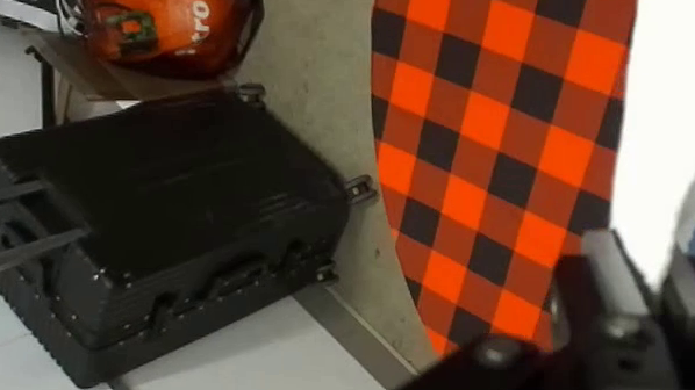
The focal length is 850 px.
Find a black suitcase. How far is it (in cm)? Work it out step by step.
Location: (155, 211)
Opposite edges: (31, 130), (139, 367)
Size in the image = √((139 − 31)² + (367 − 130)²) = 260 px
True size ≈ 46.8 cm
Depth = focal length × true size ÷ size in the image = 850 × 46.8 ÷ 260 = 153.0 cm
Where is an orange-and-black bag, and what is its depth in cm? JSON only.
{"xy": [157, 19], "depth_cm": 174.9}
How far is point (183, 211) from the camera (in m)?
1.55
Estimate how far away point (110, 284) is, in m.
1.36
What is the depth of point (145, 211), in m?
1.51
